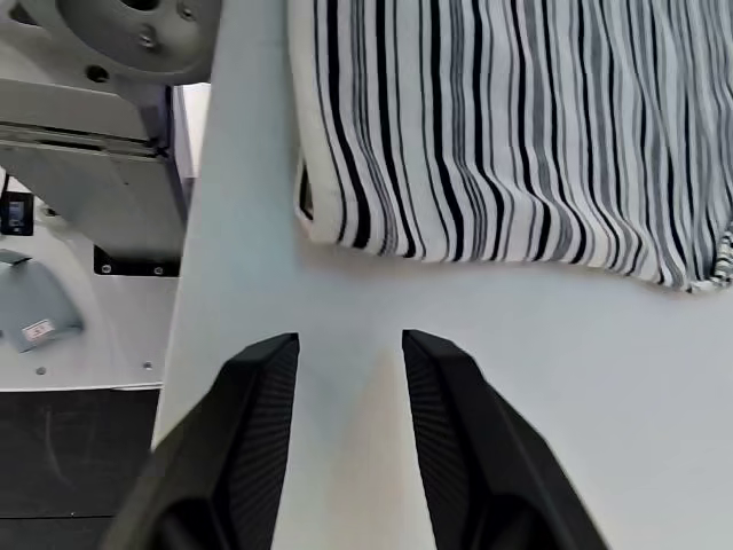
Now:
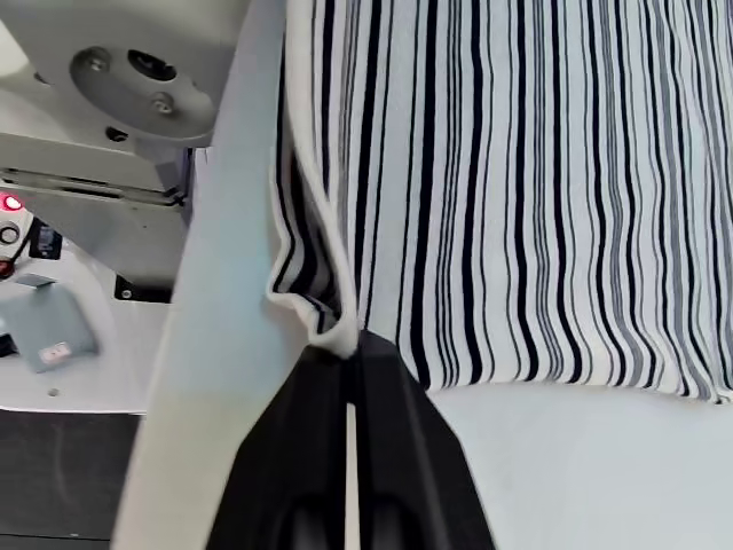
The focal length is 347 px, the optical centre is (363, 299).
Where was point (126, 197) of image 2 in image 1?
[107, 149]
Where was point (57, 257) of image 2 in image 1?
[30, 233]
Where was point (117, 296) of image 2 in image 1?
[97, 271]
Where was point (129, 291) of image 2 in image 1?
[109, 266]
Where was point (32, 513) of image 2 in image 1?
[28, 495]
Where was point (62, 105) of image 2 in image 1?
[41, 46]
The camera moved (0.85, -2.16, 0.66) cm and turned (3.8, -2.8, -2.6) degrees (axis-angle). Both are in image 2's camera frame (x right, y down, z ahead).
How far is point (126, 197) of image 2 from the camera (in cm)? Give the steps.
In image 1: (107, 149)
Lens distortion: small
With the camera's turn undone = (107, 149) rotated by (-3.8, 2.8, 2.6) degrees = (145, 170)
Parallax in y = 170 − 197 = -27 px
Pixels from centre = 170 − 299 = -129 px
Depth = (focal length × move down − pixels from centre × move ahead) ÷ parallax = (347 × (-2.16) − (-129) × 0.66) ÷ (-27) = (-749.52 − (-85.14)) ÷ (-27) = -664.38 ÷ (-27) = 24.6 cm
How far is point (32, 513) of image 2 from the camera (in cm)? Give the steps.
In image 1: (28, 495)
Lens distortion: too large to triangulate
Depth ≈ 66.5 cm
